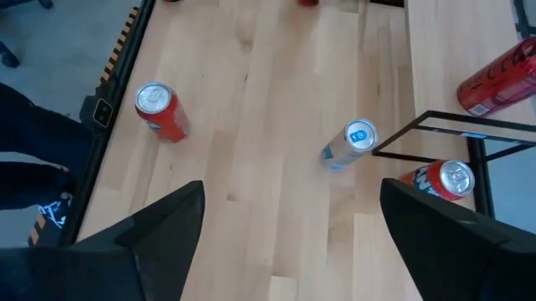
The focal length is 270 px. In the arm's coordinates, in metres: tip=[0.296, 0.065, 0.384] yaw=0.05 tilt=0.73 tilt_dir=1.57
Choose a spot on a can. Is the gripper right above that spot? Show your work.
Can: pixel (444, 179)
Where the gripper would land: (261, 242)
Error right in the image ≈ 0.270 m
Error up in the image ≈ 0.087 m
Image right, in the arm's axes = (cos(yaw), sin(yaw)) = (cos(0.05), sin(0.05)) = (0.999, 0.050)
Image up, in the arm's axes = (-sin(yaw), cos(yaw)) = (-0.050, 0.999)
Move = error right × image right + error up × image up = 0.270 × (0.999, 0.050) + 0.087 × (-0.050, 0.999) = (0.265, 0.100) m
New position = tip + move = (0.296, 0.065) + (0.265, 0.100) = (0.561, 0.165) m
Distance to move = √(0.265² + 0.100²) = 0.283 m
Lined up (within 0.02 m)? 0.283 ≥ 0.02, so no
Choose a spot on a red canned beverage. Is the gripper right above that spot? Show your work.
Red canned beverage: pixel (159, 108)
Where the gripper would land: (261, 242)
Error right in the image ≈ -0.158 m
Error up in the image ≈ 0.180 m
Image right, in the arm's axes = (cos(yaw), sin(yaw)) = (cos(0.05), sin(0.05)) = (0.999, 0.050)
Image up, in the arm's axes = (-sin(yaw), cos(yaw)) = (-0.050, 0.999)
Move = error right × image right + error up × image up = -0.158 × (0.999, 0.050) + 0.180 × (-0.050, 0.999) = (-0.167, 0.172) m
New position = tip + move = (0.296, 0.065) + (-0.167, 0.172) = (0.129, 0.237) m
Distance to move = √((-0.167)² + 0.172²) = 0.240 m
Lined up (within 0.02 m)? 0.240 ≥ 0.02, so no
